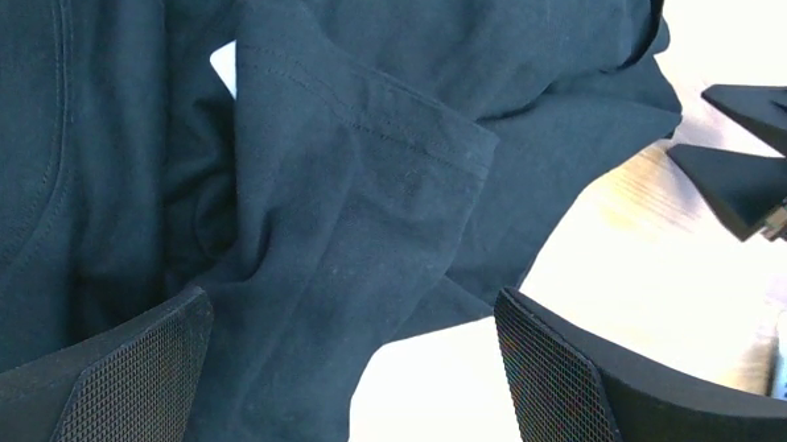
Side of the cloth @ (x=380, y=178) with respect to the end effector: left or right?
right
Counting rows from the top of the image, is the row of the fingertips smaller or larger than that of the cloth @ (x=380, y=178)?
larger
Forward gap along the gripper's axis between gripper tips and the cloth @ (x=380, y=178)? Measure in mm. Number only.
70
